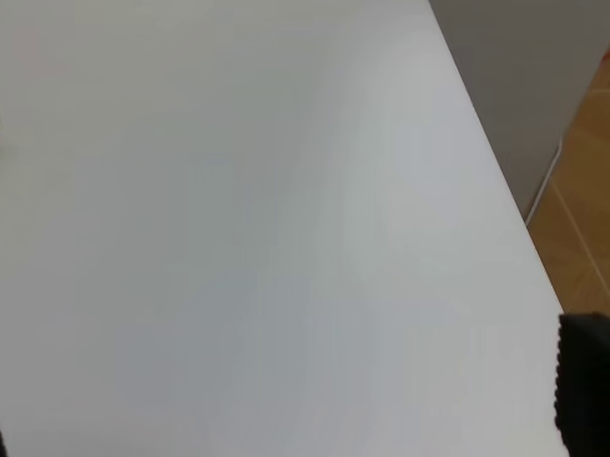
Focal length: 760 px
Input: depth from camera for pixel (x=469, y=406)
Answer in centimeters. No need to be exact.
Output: 35
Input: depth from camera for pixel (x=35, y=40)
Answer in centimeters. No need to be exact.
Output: 50
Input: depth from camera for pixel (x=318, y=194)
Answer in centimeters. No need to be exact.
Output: 43
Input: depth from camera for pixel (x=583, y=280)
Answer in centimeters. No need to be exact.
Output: 135
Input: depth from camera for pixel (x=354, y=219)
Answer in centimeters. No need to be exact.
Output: 42
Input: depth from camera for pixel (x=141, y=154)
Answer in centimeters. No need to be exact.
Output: 44
